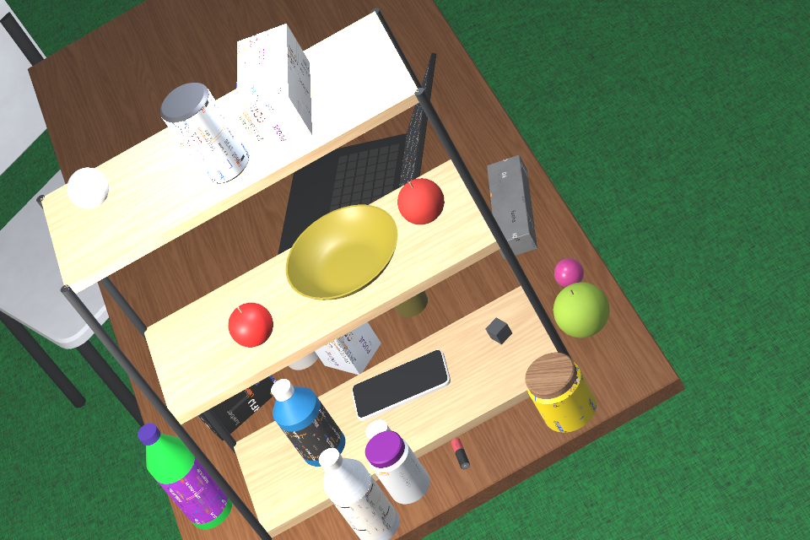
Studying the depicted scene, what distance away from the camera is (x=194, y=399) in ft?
8.69

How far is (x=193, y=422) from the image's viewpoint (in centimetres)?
306.1

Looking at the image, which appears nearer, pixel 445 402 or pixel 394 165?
pixel 445 402

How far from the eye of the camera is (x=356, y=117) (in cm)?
243.8

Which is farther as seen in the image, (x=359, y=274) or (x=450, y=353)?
(x=450, y=353)

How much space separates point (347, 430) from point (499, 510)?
0.81 m

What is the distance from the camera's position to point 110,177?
2.56 meters

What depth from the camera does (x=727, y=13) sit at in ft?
14.00

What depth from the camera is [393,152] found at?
327.0 centimetres

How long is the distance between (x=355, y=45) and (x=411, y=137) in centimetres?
64.6

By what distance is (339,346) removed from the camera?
9.632 ft

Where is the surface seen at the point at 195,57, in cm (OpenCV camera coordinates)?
(-39.4, -39.9, 369.1)

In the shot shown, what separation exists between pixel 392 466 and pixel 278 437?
0.29 m

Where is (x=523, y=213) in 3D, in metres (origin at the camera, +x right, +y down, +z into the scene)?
(0.182, -0.086, 3.016)

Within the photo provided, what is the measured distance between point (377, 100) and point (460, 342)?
0.59m

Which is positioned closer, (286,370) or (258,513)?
(258,513)

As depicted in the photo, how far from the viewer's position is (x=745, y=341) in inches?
144.22
